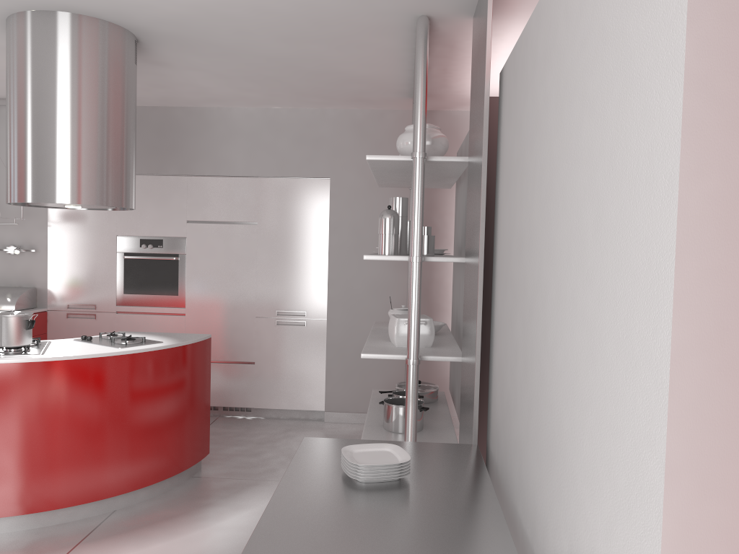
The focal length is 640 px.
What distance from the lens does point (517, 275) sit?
2.07 m

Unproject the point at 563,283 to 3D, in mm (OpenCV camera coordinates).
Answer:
(447, 14, 1470)

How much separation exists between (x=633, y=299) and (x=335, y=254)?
171 inches

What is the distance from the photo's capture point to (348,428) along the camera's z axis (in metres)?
5.18

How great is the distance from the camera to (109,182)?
335 centimetres

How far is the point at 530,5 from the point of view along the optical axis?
293cm

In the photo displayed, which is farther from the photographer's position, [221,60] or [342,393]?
[342,393]

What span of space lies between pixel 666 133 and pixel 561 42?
29.5 inches

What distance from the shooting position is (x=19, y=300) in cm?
521

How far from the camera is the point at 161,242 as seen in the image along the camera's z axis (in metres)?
5.38

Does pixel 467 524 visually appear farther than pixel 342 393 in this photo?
No

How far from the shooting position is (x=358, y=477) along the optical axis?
7.08 feet

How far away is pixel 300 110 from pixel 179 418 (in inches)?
107

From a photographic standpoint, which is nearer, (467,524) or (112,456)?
(467,524)

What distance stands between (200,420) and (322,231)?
75.8 inches

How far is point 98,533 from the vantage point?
10.6 ft

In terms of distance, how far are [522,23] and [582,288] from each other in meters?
2.27

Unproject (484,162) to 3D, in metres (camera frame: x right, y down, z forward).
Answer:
(0.46, -0.46, 2.55)

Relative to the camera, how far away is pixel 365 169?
526cm

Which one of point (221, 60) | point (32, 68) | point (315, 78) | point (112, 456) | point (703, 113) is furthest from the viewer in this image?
point (315, 78)

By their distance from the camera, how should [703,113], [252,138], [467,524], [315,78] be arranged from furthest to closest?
1. [252,138]
2. [315,78]
3. [467,524]
4. [703,113]

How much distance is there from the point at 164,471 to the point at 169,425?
0.26m

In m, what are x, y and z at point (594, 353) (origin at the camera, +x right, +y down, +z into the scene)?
(0.43, 0.15, 1.22)
